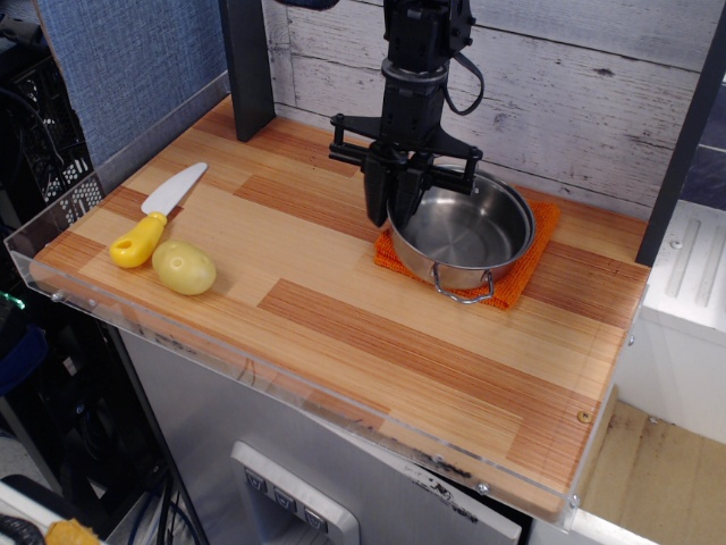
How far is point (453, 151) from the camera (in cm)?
43.0
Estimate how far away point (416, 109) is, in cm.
41.9
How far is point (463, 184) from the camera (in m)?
0.442
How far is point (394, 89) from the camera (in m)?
0.417
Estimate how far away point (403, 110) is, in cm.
42.2
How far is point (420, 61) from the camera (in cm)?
40.1
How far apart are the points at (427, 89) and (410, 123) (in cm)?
2.5
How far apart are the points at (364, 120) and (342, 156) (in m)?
0.028
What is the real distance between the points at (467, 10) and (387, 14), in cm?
4.7
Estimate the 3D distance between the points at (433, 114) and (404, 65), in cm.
4.3
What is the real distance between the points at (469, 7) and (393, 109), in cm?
7.3
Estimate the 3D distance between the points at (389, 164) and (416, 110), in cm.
4.7
